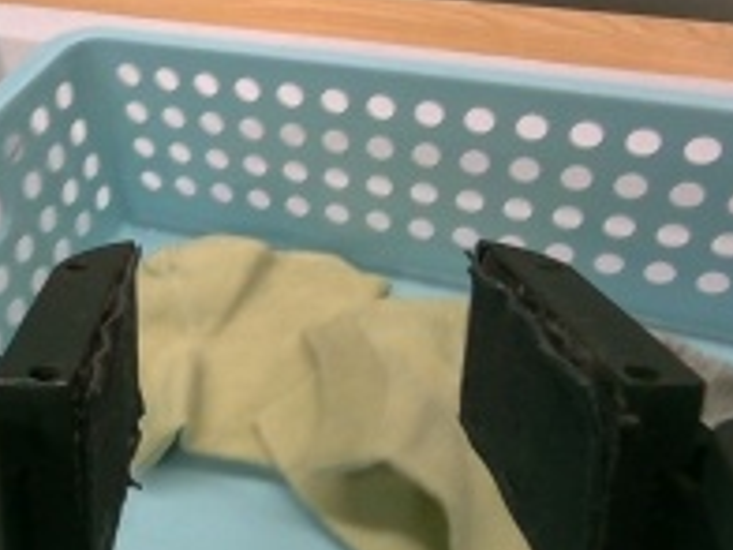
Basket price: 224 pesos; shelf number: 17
Input: The spot at pixel (323, 383) — depth? [cm]
Output: Approximately 24.3cm.
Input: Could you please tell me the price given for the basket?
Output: 224 pesos
Input: Is the spot at (383, 387) more remote from the camera than the spot at (54, 533)? Yes or no?
Output: Yes
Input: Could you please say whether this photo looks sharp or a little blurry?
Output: A little blurry
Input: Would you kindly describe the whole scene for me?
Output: Two black gripper fingers reach into a light blue plastic basket with perforated sides. A crumpled, pale yellow-green piece of fabric lies on the bottom of the basket between them. A wooden surface is visible beyond the basket's rim.
Input: distance from camera to the spot at (431, 349)? [cm]
Output: I'd estimate 25.2cm.
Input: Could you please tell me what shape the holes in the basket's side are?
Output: Round to oval
